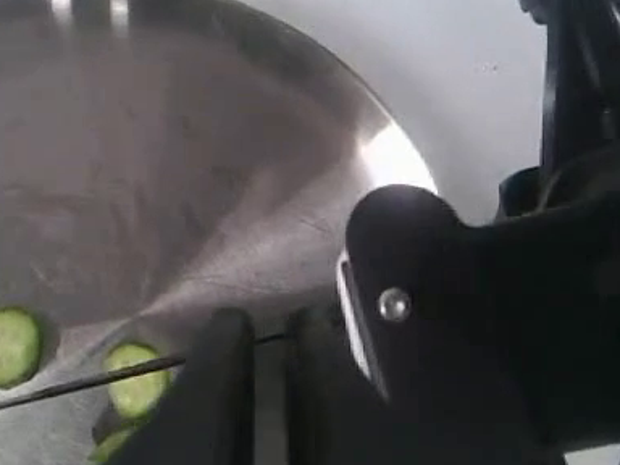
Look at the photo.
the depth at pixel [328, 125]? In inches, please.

About 13.0 in

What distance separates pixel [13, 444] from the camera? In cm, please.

About 26.6 cm

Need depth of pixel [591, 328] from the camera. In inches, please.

About 6.1 in

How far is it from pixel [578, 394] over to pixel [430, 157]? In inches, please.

About 7.7 in

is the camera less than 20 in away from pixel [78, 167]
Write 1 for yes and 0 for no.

1

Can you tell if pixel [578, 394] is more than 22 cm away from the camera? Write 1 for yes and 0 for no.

0

